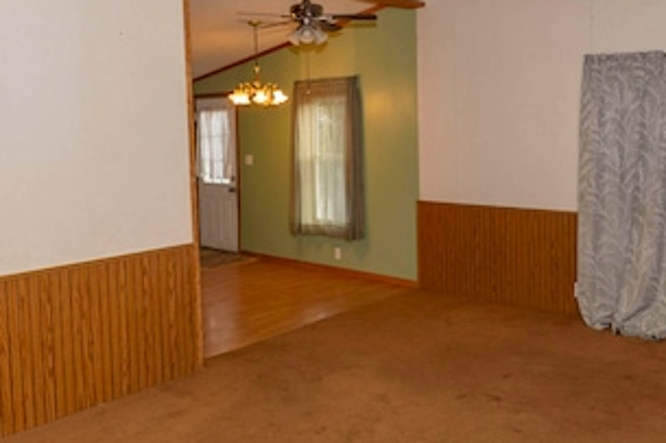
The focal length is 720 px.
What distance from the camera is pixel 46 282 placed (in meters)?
3.75

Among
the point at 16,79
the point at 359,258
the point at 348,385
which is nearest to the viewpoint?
the point at 16,79

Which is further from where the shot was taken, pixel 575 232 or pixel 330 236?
pixel 330 236

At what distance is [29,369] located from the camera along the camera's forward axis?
3.74m

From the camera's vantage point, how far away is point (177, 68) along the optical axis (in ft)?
13.9

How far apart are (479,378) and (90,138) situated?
2538mm

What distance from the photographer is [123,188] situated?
4.06m

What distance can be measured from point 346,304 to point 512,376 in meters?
2.09

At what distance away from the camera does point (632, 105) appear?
4.93 meters

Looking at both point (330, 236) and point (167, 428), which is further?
point (330, 236)

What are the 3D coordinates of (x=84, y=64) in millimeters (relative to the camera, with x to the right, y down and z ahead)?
(-1269, -817, 3809)

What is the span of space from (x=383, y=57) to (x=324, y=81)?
0.75m

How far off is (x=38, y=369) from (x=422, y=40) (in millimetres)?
4001

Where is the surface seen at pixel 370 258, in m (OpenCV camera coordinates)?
(0.37, 0.34, 6.98)

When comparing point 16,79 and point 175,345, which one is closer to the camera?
point 16,79

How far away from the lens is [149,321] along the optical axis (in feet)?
13.9

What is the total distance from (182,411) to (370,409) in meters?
0.98

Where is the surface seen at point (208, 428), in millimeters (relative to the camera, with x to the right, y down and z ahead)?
(-596, 1008, 3723)

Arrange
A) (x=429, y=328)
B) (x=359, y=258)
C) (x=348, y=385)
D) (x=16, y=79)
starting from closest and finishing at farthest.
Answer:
(x=16, y=79), (x=348, y=385), (x=429, y=328), (x=359, y=258)

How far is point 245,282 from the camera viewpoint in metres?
7.10

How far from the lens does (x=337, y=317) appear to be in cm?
569

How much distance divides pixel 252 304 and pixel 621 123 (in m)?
3.32

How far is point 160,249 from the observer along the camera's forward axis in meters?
4.26
